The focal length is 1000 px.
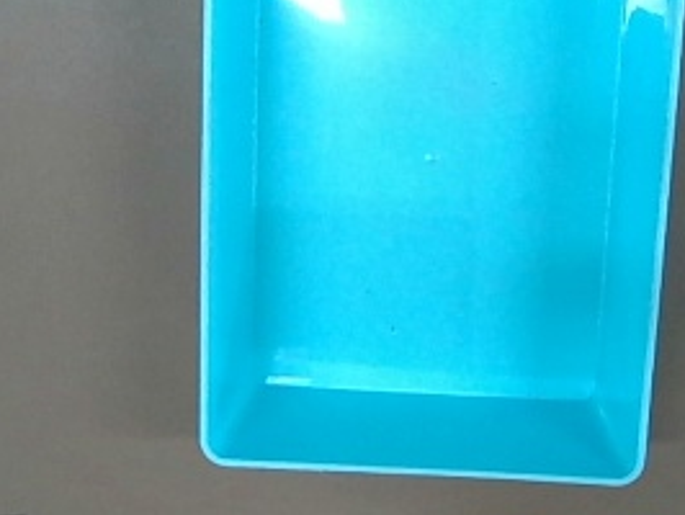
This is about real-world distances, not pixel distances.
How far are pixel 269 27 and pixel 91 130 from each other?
0.128 m

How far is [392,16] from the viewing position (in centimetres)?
59.3

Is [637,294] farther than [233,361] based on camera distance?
No

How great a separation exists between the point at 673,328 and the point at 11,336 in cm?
42.3

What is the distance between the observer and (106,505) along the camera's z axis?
678 millimetres

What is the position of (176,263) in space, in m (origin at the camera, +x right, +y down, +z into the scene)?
(-0.104, 0.003, 0.637)

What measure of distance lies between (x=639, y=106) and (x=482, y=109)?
97 mm

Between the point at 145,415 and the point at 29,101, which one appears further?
the point at 145,415

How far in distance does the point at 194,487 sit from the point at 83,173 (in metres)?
0.218

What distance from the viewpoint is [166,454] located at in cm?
66.7

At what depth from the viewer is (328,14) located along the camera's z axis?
1.954ft

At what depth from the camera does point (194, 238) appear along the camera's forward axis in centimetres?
63.2

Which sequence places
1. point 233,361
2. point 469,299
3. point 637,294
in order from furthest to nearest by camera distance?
1. point 469,299
2. point 233,361
3. point 637,294

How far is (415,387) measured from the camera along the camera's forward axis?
25.33 inches

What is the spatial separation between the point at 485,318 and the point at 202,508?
0.227m

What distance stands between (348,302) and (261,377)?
0.075 meters

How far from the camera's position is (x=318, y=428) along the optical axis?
59.5 centimetres

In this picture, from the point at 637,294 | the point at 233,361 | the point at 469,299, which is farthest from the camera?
the point at 469,299

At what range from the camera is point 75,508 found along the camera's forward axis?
26.78 inches

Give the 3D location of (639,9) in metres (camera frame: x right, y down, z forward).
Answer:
(0.170, -0.142, 0.555)

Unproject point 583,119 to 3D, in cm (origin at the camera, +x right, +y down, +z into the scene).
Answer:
(14.7, -8.4, 59.7)

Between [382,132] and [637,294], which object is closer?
[637,294]

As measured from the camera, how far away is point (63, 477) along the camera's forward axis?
2.218 ft
